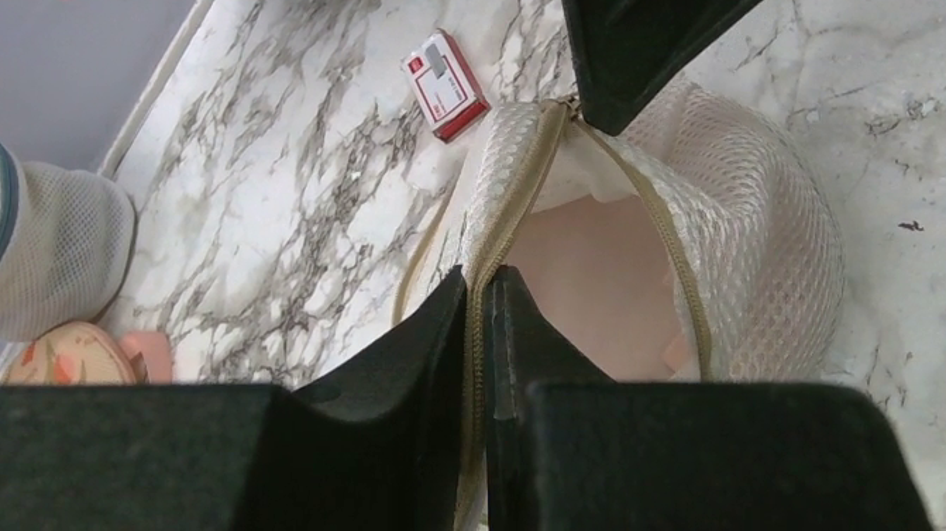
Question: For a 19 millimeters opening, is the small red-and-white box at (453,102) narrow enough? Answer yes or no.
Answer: no

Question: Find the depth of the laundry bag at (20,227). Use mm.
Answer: Depth: 453 millimeters.

